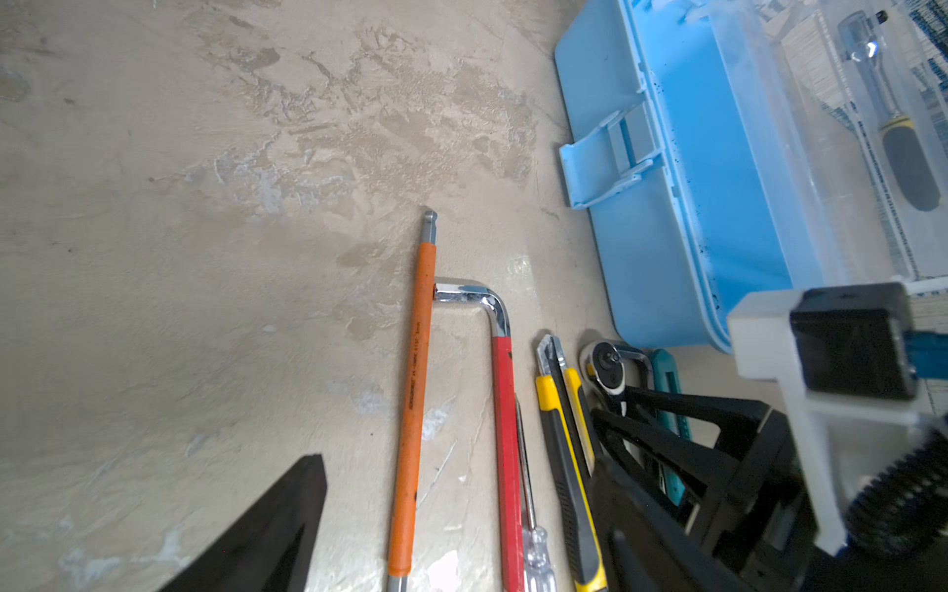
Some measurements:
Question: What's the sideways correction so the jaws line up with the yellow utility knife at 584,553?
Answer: Right: 7.6 centimetres

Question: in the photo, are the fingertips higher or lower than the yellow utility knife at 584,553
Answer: Higher

